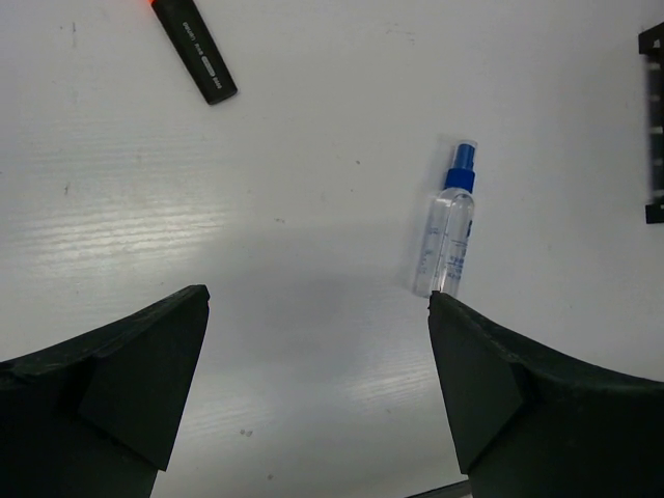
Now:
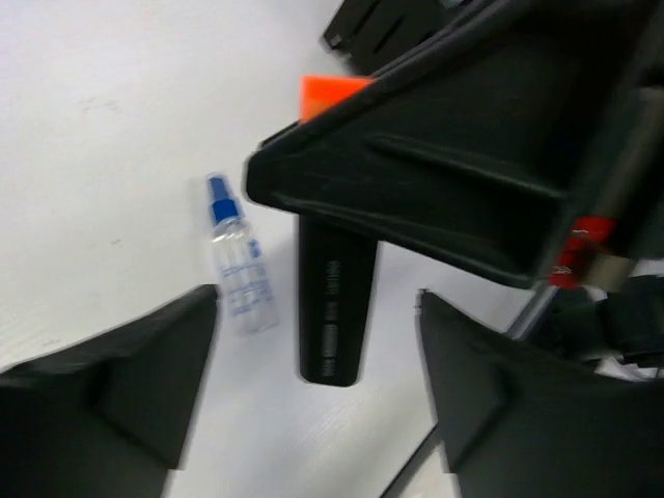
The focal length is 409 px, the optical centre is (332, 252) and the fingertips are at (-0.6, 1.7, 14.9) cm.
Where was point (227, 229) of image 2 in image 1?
[454, 198]
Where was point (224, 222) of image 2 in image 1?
[454, 190]
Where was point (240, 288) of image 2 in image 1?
[435, 252]
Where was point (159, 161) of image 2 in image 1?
[424, 105]
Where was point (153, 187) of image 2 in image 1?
[409, 127]
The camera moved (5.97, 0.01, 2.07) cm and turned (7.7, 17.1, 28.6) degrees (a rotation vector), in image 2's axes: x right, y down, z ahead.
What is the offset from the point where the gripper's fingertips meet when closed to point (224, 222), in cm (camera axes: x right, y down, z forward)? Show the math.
In image 1: (454, 190)
Lens distortion: small
Corrected for the turn = (454, 190) rotated by (-7.7, -17.1, -28.6) degrees = (303, 226)
Parallax in x = 303 - 224 = 79 px
Pixels from centre = 303 - 332 = -29 px
Depth = (focal length × move right - pixels from centre × move ahead) / parallax = (409 × 5.97 - (-29) × 2.07) / 79 = (2441.73 - (-60.03)) / 79 = 2501.76 / 79 = 31.7 cm
Right of the camera = (x - centre x) × depth / focal length = (224 - 332) × 31.7 / 409 = -8.4 cm
Down from the camera = (y - centre y) × depth / focal length = (222 - 252) × 31.7 / 409 = -2.3 cm
From the fingertips = (right, down, depth) - fingertips = (-8.4, -2.3, 31.7) - (-0.6, 1.7, 14.9) = (-7.8, -4.0, 16.8) cm
Would closing now pinch that exact spot? no
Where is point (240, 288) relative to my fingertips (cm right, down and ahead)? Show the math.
In image 1: (435, 252)
Lens distortion: small
Corrected for the turn = (435, 252) rotated by (-7.7, -17.1, -28.6) degrees = (317, 286)
Parallax in x = 317 - 240 = 77 px
Pixels from centre = 317 - 332 = -15 px
Depth = (focal length × move right - pixels from centre × move ahead) / parallax = (409 × 5.97 - (-15) × 2.07) / 77 = (2441.73 - (-31.05)) / 77 = 2472.78 / 77 = 32.1 cm
Right of the camera = (x - centre x) × depth / focal length = (240 - 332) × 32.1 / 409 = -7.2 cm
Down from the camera = (y - centre y) × depth / focal length = (288 - 252) × 32.1 / 409 = 2.8 cm
From the fingertips = (right, down, depth) - fingertips = (-7.2, 2.8, 32.1) - (-0.6, 1.7, 14.9) = (-6.6, 1.1, 17.2) cm
Would closing now pinch that exact spot? no
